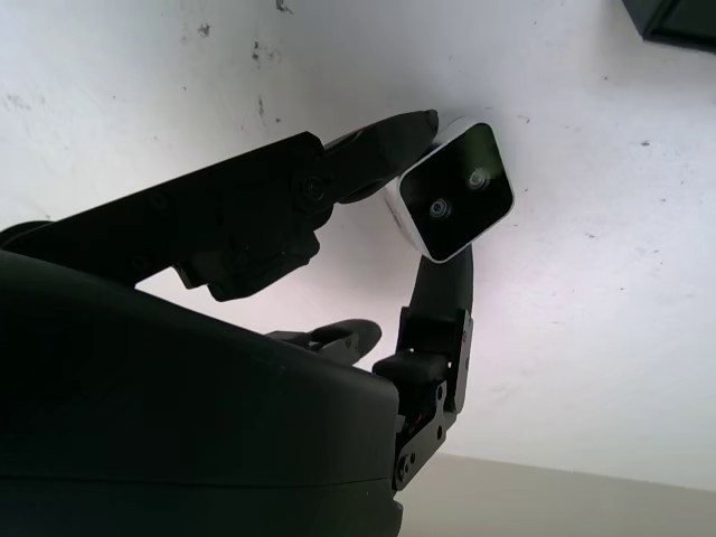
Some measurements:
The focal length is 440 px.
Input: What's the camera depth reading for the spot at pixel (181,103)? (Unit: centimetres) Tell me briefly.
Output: The spot at pixel (181,103) has a depth from the camera of 19.6 cm.
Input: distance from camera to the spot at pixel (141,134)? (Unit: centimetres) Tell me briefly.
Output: Along the camera's viewing axis, the spot at pixel (141,134) is 21.4 cm out.
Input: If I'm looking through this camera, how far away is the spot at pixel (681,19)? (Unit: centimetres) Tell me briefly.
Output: From the lens, the spot at pixel (681,19) is about 10.8 cm away.
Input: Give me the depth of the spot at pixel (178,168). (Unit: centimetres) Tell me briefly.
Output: The camera is separated from the spot at pixel (178,168) by 23.0 cm.
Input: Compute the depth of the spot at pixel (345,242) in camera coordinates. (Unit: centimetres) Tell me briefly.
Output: The spot at pixel (345,242) sits 25.7 cm from the camera.
